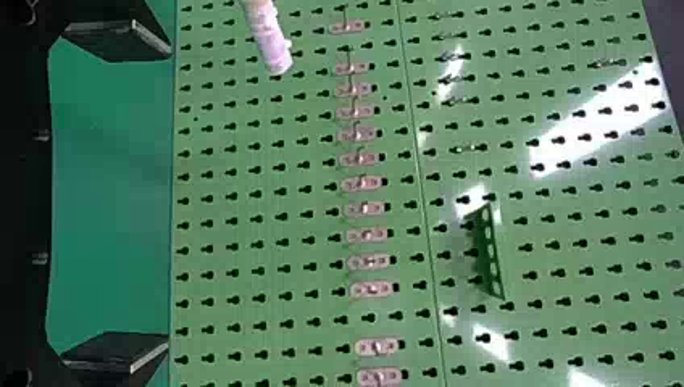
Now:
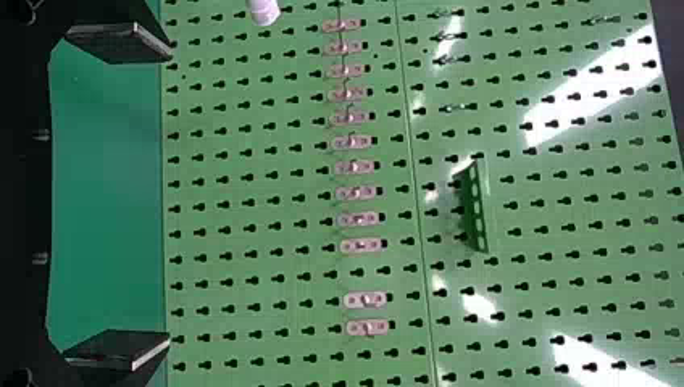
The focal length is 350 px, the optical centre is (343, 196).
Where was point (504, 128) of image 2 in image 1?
[515, 168]
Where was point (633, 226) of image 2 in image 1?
[654, 270]
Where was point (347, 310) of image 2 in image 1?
[358, 358]
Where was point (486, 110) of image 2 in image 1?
[496, 151]
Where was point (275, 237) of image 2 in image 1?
[283, 281]
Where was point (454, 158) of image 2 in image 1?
[465, 199]
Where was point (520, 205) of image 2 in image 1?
[535, 247]
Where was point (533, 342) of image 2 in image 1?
out of view
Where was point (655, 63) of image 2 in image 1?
[665, 104]
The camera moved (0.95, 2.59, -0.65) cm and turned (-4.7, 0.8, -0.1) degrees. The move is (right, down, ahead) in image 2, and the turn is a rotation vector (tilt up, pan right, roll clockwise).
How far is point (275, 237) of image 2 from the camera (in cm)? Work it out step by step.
Match in image 1: (283, 281)
Lens distortion: small
Corrected for the turn = (283, 281) rotated by (4.7, -0.8, 0.1) degrees = (279, 251)
Disparity in y = 251 - 237 = 14 px
Pixels from centre = 251 - 196 = 55 px
Depth = (focal length * move down - pixels from centre * move ahead) / disparity = (350 * 2.59 - 55 * (-0.65)) / 14 = (906.5 - (-35.75)) / 14 = 942.25 / 14 = 67.3 cm
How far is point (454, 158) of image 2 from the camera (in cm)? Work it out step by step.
Match in image 1: (465, 199)
Lens distortion: small
Corrected for the turn = (465, 199) rotated by (4.7, -0.8, 0.1) degrees = (460, 171)
Disparity in y = 171 - 158 = 13 px
Pixels from centre = 171 - 196 = -25 px
Depth = (focal length * move down - pixels from centre * move ahead) / disparity = (350 * 2.59 - (-25) * (-0.65)) / 13 = (906.5 - 16.25) / 13 = 890.25 / 13 = 68.5 cm
